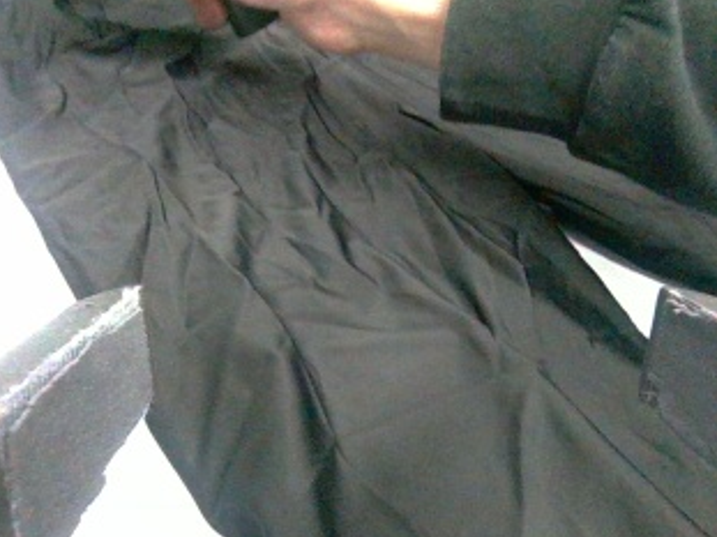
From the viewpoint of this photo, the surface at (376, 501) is 13.8 centimeters away.
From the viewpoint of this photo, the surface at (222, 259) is 18.1 centimeters away.
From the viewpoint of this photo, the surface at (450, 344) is 18.0 centimeters away.
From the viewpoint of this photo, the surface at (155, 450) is 13.2 centimeters away.
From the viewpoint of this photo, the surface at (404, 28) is 20.8 centimeters away.
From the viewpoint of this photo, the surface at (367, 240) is 20.6 centimeters away.
